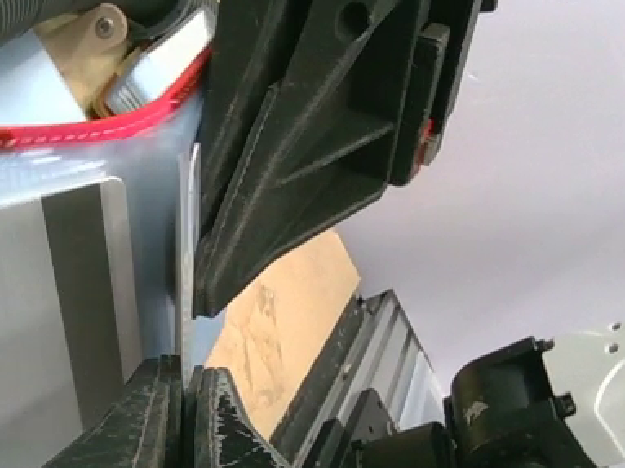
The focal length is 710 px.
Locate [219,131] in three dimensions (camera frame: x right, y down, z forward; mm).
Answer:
(-24, -26, 181)

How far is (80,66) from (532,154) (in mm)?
440

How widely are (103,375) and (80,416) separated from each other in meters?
0.011

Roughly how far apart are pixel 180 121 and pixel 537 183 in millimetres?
566

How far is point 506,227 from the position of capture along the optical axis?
2.312ft

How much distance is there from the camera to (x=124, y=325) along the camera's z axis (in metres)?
0.165

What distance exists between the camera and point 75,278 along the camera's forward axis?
15.2 cm

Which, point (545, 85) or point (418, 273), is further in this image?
point (418, 273)

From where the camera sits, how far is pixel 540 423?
395mm

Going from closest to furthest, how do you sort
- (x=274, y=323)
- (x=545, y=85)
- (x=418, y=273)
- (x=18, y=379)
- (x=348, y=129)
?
(x=18, y=379) → (x=348, y=129) → (x=274, y=323) → (x=545, y=85) → (x=418, y=273)

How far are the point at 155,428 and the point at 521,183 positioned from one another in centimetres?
63.4

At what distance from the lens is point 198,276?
0.582 feet

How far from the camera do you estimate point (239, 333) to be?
0.431 metres

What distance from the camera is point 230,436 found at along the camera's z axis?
97 mm

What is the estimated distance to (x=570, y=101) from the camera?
2.162ft

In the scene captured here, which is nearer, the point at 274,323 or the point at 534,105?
the point at 274,323

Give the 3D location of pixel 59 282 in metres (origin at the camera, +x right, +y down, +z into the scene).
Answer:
(-0.056, 0.011, 0.150)

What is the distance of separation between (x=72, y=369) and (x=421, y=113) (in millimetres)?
124

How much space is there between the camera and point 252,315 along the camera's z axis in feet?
1.499

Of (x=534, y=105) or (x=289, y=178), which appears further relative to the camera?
(x=534, y=105)

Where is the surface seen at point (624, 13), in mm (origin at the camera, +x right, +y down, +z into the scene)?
(258, -184, 631)

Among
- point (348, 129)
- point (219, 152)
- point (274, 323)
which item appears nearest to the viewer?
point (219, 152)

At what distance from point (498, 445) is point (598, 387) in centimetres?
6.2
